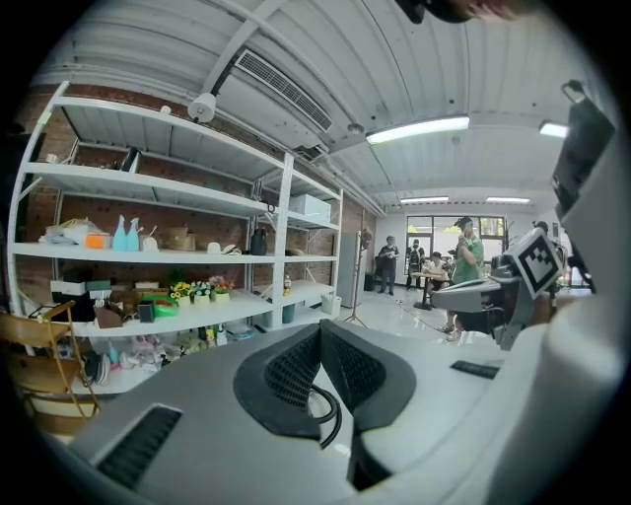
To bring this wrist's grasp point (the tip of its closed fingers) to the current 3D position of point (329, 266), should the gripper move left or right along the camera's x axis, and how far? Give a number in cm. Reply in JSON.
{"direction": "right", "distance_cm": 26.0}

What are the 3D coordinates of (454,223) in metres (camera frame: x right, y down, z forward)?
(4.784, -0.973, 4.085)

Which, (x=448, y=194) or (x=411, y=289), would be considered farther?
(x=411, y=289)

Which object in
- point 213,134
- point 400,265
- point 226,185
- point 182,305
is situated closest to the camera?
point 213,134

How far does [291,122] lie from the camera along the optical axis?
1.38 m

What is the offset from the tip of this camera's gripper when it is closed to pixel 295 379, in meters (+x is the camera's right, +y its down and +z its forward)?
(-0.020, 0.016, -0.044)

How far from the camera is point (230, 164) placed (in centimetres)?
117.3

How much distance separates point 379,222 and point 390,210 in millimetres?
637

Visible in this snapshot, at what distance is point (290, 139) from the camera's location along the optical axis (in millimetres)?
1687

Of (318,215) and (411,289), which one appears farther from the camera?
(411,289)

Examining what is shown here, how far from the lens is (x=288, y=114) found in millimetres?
1263

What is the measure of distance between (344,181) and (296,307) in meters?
2.51

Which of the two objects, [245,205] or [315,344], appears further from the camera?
[245,205]

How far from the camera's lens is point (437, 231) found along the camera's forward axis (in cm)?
445.1

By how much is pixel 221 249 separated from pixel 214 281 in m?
0.44

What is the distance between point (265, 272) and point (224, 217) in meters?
0.87

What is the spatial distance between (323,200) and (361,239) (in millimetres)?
814

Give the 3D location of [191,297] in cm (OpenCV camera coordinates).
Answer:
(-102.5, 37.9, 98.2)

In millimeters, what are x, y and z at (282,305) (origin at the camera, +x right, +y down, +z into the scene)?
(-321, 504, 1323)

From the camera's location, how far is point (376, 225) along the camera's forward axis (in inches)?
218.41

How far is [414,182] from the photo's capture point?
3012 mm

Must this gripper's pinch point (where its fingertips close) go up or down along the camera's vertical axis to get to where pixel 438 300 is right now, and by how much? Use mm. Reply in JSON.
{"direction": "down", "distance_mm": 23}

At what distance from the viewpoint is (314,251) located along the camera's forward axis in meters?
2.67

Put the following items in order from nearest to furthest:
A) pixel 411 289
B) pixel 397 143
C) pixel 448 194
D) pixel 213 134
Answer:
pixel 213 134 < pixel 397 143 < pixel 448 194 < pixel 411 289

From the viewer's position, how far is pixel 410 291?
4192mm

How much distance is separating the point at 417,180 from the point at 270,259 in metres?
3.71

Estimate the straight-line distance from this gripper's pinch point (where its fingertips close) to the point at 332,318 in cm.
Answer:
217.6
